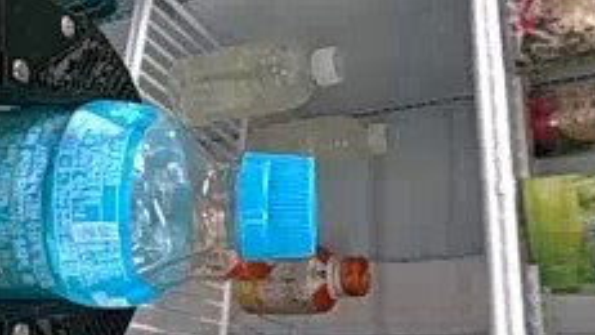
In the real world, how wide is the bottle at (253, 78)?
(A) 0.517 m (B) 0.247 m (C) 0.118 m (D) 0.057 m
=> (D)
Looking at this photo, what's the depth of the bottle at (253, 78)?
(A) 0.456 m (B) 0.209 m
=> (A)
Estimate the actual length of the bottle at (253, 78).
(A) 0.098 m (B) 0.146 m (C) 0.066 m
=> (B)
